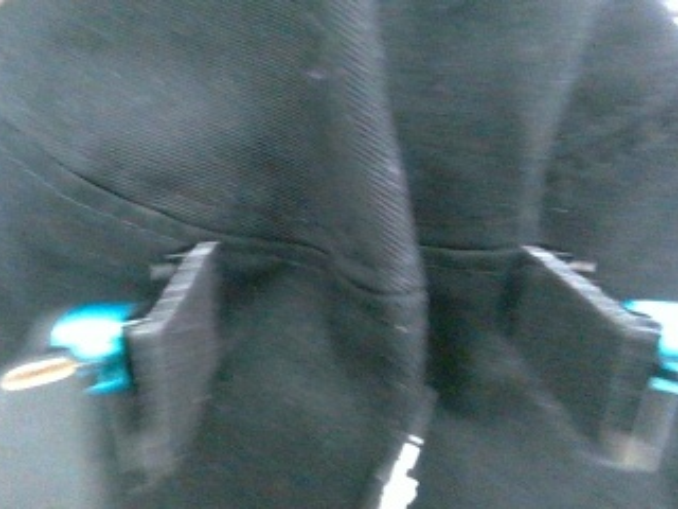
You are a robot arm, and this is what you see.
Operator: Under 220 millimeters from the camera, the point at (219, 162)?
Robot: Yes.
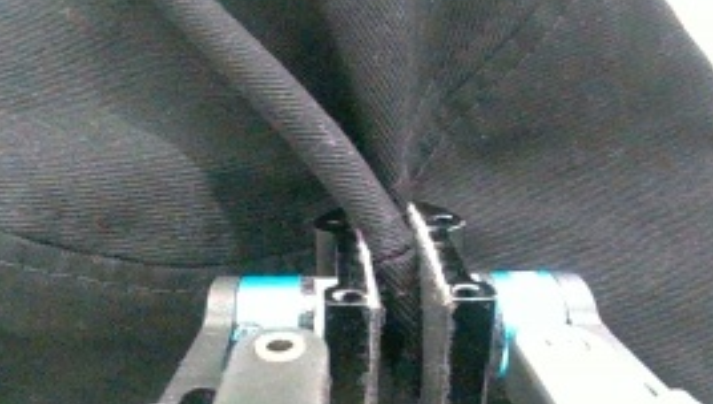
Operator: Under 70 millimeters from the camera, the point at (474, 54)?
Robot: No.
